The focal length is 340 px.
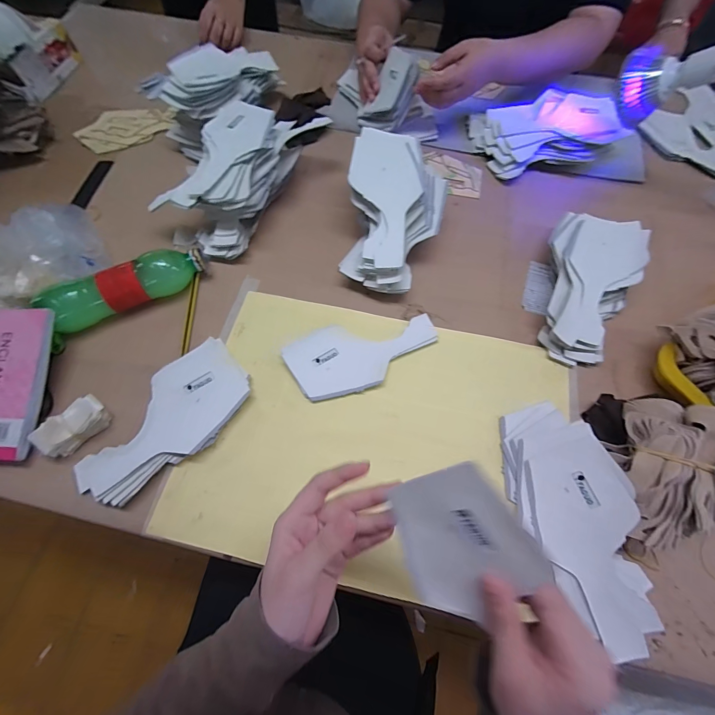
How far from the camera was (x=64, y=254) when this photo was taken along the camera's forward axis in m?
0.438

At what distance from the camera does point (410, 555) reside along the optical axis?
23.8 centimetres

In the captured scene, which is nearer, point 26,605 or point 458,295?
point 458,295

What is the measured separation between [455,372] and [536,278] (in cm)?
19.3

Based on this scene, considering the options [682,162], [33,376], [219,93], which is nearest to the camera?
[33,376]

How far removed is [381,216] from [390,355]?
7.07 inches

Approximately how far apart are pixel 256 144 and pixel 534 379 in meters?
0.486

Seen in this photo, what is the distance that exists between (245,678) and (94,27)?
107.1cm

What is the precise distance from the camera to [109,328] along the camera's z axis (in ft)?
1.453

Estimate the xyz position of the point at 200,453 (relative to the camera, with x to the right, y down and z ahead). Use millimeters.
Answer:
(-181, 111, 390)

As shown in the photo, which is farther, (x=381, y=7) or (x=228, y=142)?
(x=381, y=7)

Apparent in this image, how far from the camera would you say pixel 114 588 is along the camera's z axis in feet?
3.027

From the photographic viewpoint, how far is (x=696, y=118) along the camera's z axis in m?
0.631

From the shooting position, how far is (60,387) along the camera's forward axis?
16.26 inches

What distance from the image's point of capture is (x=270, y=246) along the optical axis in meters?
0.506

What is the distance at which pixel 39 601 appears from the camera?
35.39 inches

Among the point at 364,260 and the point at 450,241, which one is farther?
the point at 450,241

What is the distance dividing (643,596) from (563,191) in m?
0.554

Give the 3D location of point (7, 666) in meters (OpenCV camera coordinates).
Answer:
(-0.884, 0.779, 0.854)

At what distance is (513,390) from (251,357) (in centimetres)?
33.6

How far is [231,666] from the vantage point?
0.220m

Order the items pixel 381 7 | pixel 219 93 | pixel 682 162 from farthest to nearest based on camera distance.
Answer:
pixel 381 7 > pixel 682 162 > pixel 219 93

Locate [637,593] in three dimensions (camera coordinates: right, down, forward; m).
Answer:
(0.268, 0.226, 0.324)
